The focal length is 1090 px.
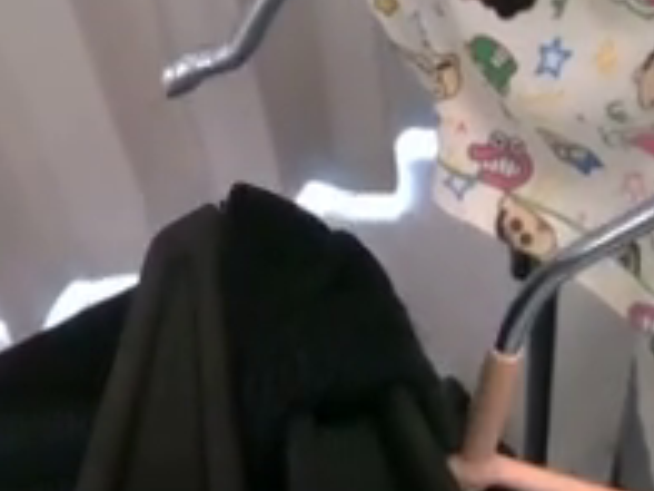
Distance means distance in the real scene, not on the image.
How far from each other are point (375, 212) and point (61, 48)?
0.56m

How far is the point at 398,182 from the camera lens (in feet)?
5.40

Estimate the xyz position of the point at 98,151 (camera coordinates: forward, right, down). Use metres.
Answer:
(1.421, -0.307, -0.124)

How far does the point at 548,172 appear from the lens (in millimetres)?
845

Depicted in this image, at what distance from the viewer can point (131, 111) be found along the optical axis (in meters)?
1.40

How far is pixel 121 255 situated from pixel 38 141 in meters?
0.25

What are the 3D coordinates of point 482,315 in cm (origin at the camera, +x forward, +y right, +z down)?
(150.8, 19.9, 9.5)

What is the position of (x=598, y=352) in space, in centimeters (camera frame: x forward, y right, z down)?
(145.9, 33.7, 13.8)

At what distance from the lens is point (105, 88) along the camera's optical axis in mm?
1353

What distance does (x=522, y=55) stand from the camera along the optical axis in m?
0.77

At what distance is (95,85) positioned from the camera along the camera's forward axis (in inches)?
52.71

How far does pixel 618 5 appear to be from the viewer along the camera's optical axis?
693 mm

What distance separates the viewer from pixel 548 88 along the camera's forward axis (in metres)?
0.76

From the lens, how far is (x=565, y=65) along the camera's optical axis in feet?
2.45
